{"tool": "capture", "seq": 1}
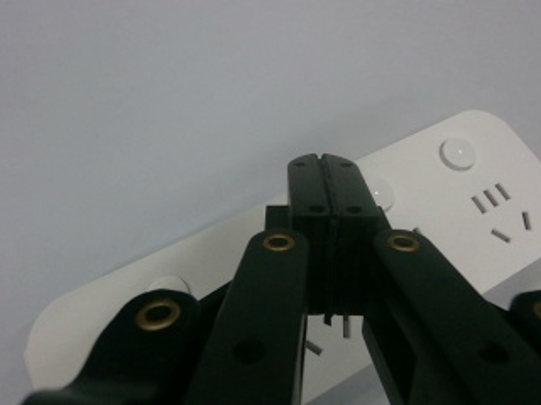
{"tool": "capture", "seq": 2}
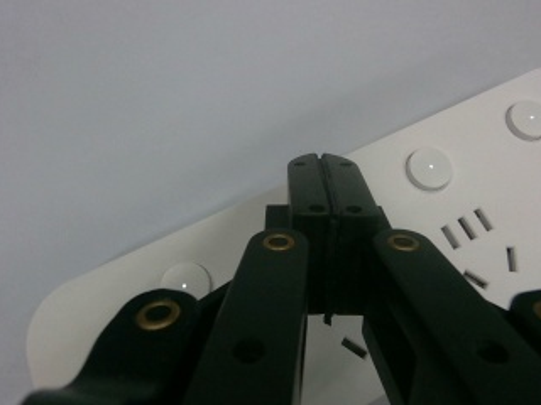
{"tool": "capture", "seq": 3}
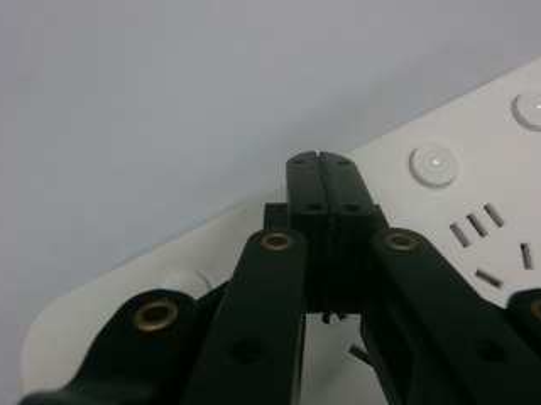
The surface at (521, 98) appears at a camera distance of 115mm.
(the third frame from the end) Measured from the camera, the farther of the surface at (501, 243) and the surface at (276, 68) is the surface at (276, 68).
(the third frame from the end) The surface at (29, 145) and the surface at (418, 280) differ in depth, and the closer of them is the surface at (418, 280).
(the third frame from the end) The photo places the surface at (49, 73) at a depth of 200mm.
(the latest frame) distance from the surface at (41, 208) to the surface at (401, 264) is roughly 141mm
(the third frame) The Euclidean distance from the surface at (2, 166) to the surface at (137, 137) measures 56mm.
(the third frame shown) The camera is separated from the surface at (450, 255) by 101mm.
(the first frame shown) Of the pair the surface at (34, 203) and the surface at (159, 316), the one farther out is the surface at (34, 203).
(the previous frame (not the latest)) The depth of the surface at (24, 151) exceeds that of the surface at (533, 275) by 52mm.
